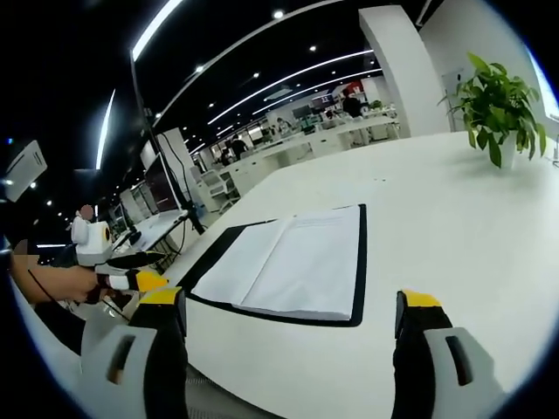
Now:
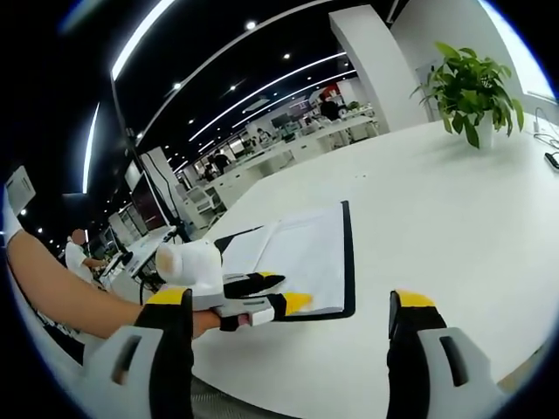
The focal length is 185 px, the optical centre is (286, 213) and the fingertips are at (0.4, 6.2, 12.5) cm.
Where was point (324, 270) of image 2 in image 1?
[335, 274]
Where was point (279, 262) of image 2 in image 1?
[290, 259]
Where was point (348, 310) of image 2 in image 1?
[355, 319]
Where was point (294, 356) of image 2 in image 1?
[298, 358]
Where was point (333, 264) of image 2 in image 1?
[345, 269]
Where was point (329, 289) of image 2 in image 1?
[339, 293]
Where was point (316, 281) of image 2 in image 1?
[327, 285]
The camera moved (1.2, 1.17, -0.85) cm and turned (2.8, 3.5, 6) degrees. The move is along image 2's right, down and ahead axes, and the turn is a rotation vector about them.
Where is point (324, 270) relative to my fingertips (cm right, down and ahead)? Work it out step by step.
Same point in image 1: (335, 274)
Lens distortion: small
Without the rotation = (335, 274) rotated by (-2.8, -3.5, -6) degrees = (330, 278)
Disparity in y = 278 - 270 = 8 px, too small to triangulate
Estimated depth ≈ 28.4 cm
Right of the camera ≈ 6.0 cm
Down from the camera ≈ 9.2 cm
Offset = (right, down, depth) - fingertips = (6.0, 9.2, 28.4) - (0.4, 6.2, 12.5) = (5.6, 3.0, 15.9) cm
Between the fingers? no
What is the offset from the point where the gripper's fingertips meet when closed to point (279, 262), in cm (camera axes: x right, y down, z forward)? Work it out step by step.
Same point in image 1: (290, 259)
Lens distortion: small
Without the rotation = (290, 259) rotated by (-2.8, -3.5, -6) degrees = (284, 269)
Disparity in y = 269 - 262 = 7 px, too small to triangulate
Estimated depth ≈ 36.2 cm
Right of the camera ≈ -1.5 cm
Down from the camera ≈ 9.8 cm
Offset = (right, down, depth) - fingertips = (-1.5, 9.8, 36.2) - (0.4, 6.2, 12.5) = (-1.9, 3.6, 23.7) cm
Between the fingers? no
